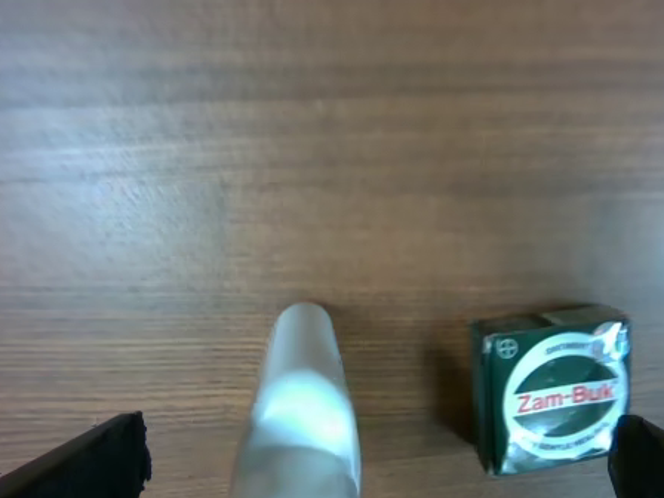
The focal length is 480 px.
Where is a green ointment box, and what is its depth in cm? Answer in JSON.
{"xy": [550, 356], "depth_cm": 19.8}
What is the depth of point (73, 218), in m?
0.196
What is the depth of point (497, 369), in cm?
19.6
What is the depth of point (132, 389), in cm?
20.6
